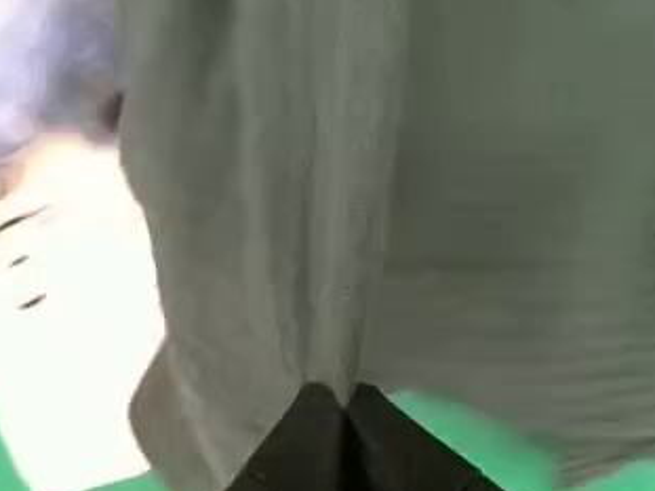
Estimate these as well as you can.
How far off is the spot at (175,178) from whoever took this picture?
0.210 m

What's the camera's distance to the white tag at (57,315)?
0.247 m

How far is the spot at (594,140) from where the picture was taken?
0.228 m

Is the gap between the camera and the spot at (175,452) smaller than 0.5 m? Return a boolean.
true

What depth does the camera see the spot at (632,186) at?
0.230 m

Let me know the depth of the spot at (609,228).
0.230 m

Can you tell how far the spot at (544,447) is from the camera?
0.243 m

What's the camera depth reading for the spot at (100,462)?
0.249 m

